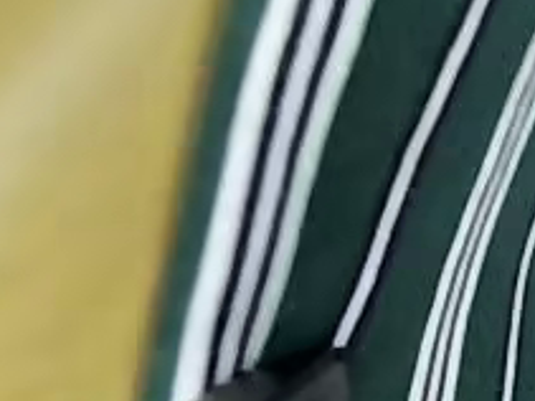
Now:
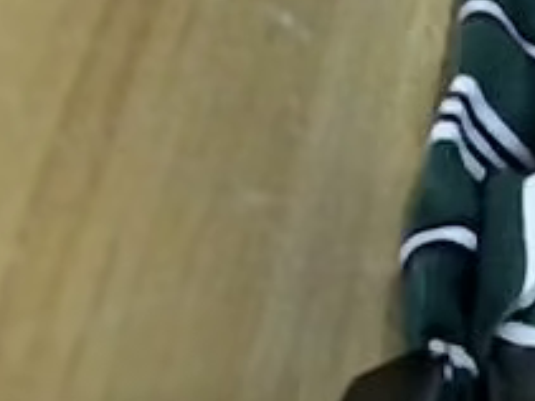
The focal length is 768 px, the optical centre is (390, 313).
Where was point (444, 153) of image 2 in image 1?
moved
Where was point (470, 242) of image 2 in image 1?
moved
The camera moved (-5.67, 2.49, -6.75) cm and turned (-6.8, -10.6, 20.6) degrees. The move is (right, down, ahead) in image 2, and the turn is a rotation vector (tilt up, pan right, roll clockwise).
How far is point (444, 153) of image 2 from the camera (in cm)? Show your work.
Match in image 1: it moved, so can't triangulate
Estimated depth ≈ 12.3 cm
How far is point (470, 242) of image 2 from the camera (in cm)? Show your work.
Match in image 1: it moved, so can't triangulate
Estimated depth ≈ 11.8 cm
